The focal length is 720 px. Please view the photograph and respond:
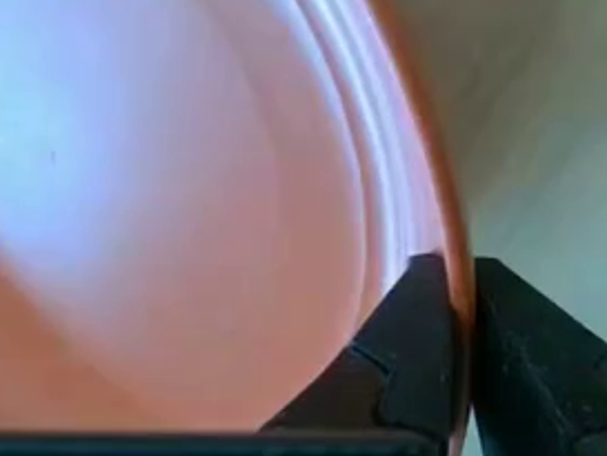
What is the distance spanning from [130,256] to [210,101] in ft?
0.156

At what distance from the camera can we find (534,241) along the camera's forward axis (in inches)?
6.30

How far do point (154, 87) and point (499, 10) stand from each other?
0.227 feet

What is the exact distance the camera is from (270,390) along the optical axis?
15.5cm

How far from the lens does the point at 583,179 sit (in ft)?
0.487

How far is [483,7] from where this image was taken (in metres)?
0.139

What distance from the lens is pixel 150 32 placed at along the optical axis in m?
0.134

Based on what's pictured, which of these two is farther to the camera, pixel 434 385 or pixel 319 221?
pixel 319 221

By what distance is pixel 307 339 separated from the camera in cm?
14.3

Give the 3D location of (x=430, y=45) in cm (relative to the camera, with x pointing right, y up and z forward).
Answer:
(2.7, 3.8, 14.7)

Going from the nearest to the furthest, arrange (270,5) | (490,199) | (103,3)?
(270,5), (103,3), (490,199)

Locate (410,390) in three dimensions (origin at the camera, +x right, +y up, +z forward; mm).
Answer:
(10, -15, 66)

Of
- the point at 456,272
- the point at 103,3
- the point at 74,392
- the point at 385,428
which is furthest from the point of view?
the point at 74,392

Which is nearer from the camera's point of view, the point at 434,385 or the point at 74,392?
the point at 434,385

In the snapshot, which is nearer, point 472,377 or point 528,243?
point 472,377

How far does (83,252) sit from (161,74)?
5.3 cm

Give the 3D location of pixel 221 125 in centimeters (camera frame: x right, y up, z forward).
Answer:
(-1.5, 1.9, 13.6)

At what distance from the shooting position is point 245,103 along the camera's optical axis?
129 millimetres

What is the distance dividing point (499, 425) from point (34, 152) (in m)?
0.122

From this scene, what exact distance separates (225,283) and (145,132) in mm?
34

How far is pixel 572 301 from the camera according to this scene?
16.4 centimetres

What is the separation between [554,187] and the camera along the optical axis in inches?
5.99

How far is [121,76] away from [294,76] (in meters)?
0.043
